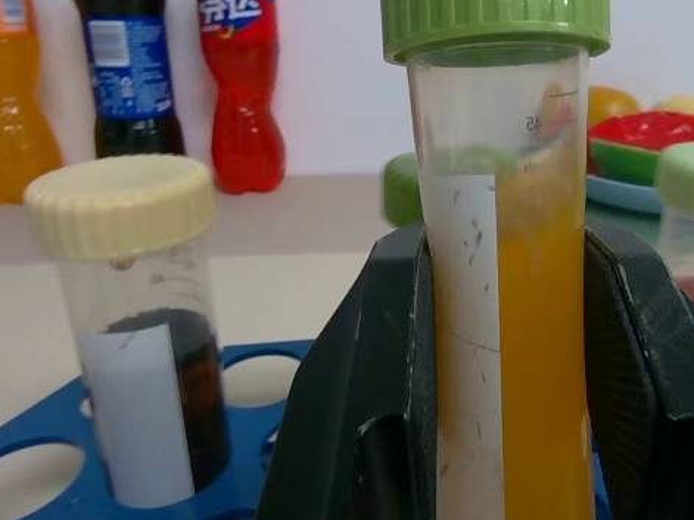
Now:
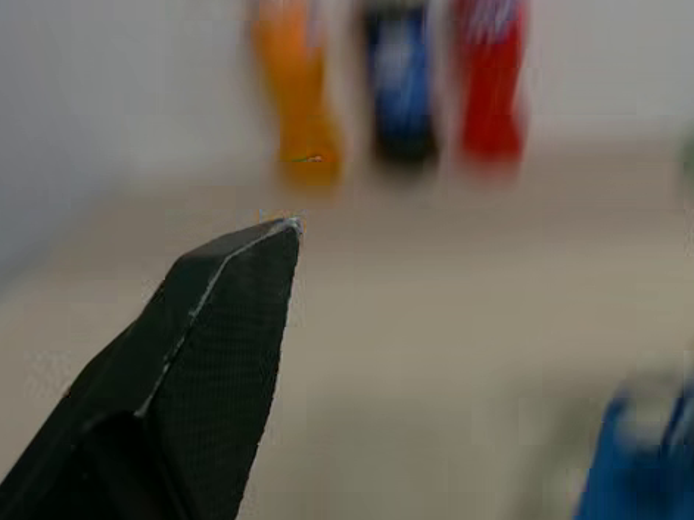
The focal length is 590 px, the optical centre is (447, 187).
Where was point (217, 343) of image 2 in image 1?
on the gripper
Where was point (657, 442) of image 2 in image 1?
hidden
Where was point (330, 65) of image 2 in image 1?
[58, 58]
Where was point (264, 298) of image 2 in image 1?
on the gripper
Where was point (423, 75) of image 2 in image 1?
[157, 70]
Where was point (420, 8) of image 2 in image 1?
out of view
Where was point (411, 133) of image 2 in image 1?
[141, 136]
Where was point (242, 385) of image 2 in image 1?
on the gripper
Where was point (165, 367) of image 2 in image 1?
on the gripper
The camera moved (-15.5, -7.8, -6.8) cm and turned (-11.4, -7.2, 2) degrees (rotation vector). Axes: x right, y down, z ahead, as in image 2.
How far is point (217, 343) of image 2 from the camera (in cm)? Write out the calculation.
Same point in image 1: it moves with the camera, so can't triangulate
Depth ≈ 7.1 cm
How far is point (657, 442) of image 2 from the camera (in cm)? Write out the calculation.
Same point in image 1: hidden, so can't triangulate
Depth ≈ 24.3 cm
